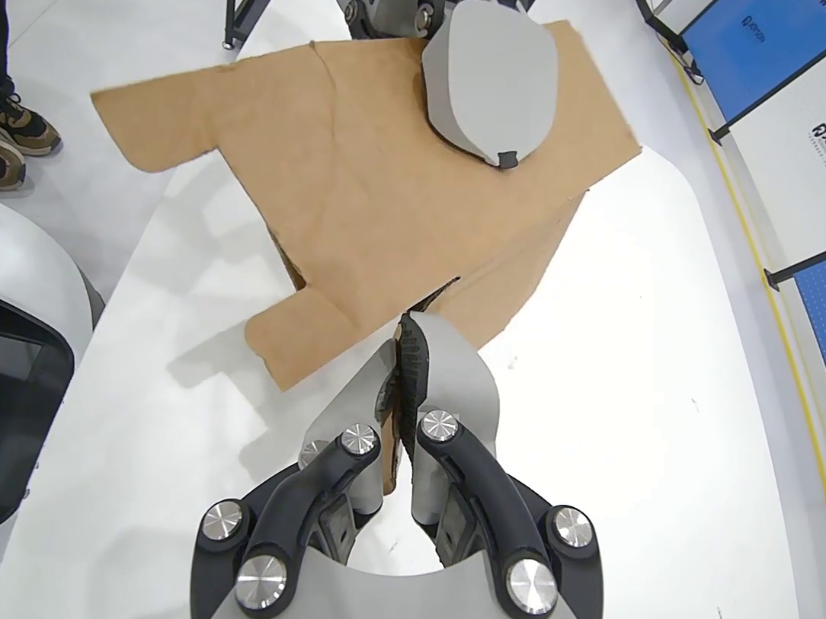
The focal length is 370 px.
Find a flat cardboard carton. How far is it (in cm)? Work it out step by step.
Position in the image: (372, 193)
Opposite edges: (347, 40), (408, 306)
Span in pixels = √((408 - 347)² + (306 - 40)²) = 273 px
Real span ≈ 9.3 cm
Depth = focal length · real span / span in pixels = 370 · 9.3 / 273 = 12.6 cm
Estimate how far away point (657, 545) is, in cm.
26.1
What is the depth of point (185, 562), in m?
0.159
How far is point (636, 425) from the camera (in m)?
0.292
